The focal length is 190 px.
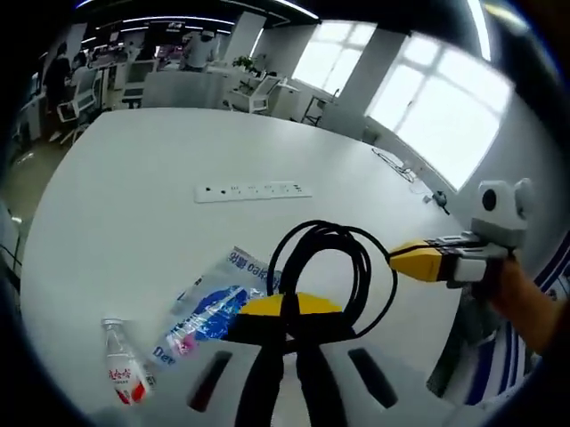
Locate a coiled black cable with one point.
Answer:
[326, 259]

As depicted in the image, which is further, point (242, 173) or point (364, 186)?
point (364, 186)

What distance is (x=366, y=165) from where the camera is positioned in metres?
0.915

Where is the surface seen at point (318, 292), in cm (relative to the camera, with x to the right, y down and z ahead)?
(4.8, 13.7, 29.5)

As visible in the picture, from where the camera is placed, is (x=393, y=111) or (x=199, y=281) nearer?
(x=199, y=281)

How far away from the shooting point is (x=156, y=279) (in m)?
0.202

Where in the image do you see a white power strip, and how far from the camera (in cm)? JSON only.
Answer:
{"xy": [251, 189], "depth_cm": 41.8}

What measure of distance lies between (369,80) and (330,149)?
238.1 cm

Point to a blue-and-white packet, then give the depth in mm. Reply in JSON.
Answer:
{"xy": [214, 298], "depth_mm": 212}

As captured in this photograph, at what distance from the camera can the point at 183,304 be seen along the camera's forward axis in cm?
18.8

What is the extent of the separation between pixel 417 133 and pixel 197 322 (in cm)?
268.2

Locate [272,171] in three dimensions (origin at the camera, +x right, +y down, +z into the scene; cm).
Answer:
(-4.8, -11.2, 51.2)

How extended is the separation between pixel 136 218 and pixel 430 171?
2.525 metres

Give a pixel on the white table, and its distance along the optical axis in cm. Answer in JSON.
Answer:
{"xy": [134, 213], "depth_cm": 24.9}

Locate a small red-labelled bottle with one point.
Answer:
(120, 366)

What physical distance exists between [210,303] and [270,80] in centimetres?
242.1

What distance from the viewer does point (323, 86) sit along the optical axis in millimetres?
3016

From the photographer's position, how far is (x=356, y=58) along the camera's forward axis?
2.298 m

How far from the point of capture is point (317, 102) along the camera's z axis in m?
2.676

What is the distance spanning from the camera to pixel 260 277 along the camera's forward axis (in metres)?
0.257

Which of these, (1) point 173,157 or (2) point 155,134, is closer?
(1) point 173,157

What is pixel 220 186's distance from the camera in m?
0.388
